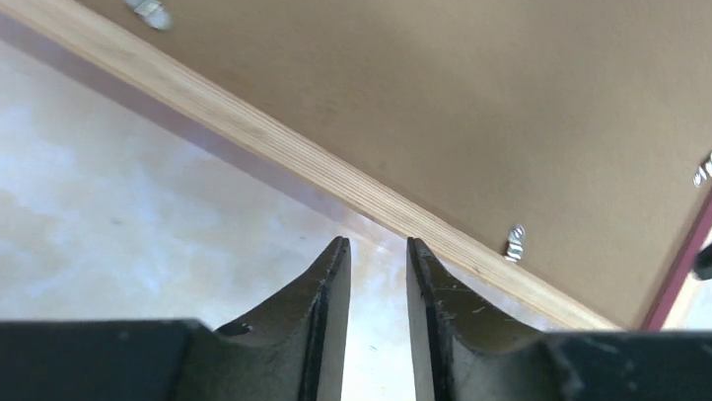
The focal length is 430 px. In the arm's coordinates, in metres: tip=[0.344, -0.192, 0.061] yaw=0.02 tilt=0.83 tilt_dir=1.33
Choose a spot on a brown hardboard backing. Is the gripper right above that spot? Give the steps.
Brown hardboard backing: pixel (464, 74)
Going straight down, the gripper lands at: (349, 227)
Gap right in the picture ≈ 0.055 m
Gap up in the picture ≈ 0.071 m
Picture right, in the arm's axes = (cos(yaw), sin(yaw)) = (cos(0.02), sin(0.02)) = (1.000, 0.020)
Picture up, in the arm's axes = (-sin(yaw), cos(yaw)) = (-0.020, 1.000)
Move = gap right * picture right + gap up * picture up = 0.055 * (1.000, 0.020) + 0.071 * (-0.020, 1.000) = (0.054, 0.072) m
Goal = tip + move = (0.344, -0.192) + (0.054, 0.072) = (0.398, -0.120) m
Length of the move = sqrt(0.054^2 + 0.072^2) = 0.090 m
Lined up (within 0.02 m)? 0.090 >= 0.02, so no
